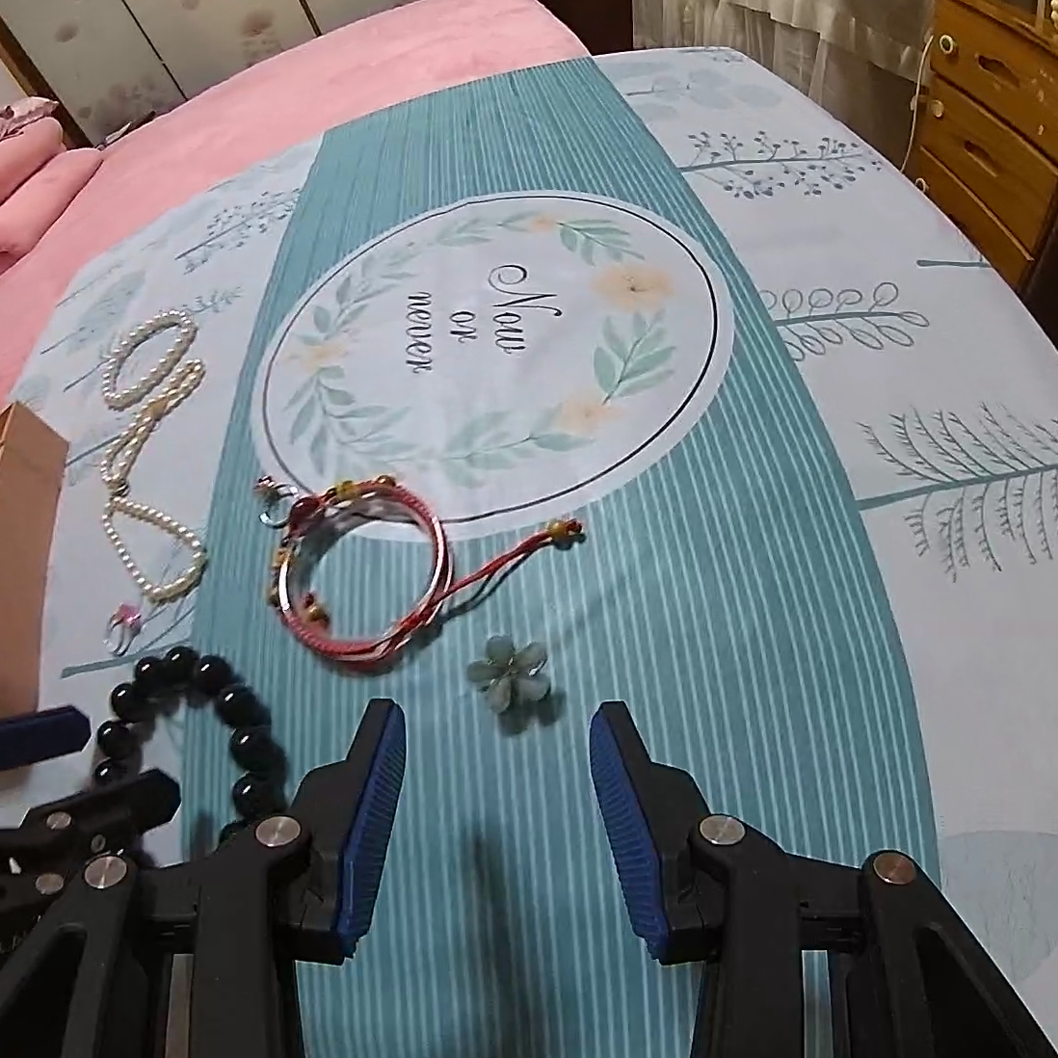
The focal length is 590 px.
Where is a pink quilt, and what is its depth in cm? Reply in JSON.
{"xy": [314, 102], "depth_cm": 79.5}
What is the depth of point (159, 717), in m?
0.188
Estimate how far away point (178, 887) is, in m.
0.065
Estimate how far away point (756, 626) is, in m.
0.150
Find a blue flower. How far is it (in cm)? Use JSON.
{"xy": [507, 672], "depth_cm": 16.2}
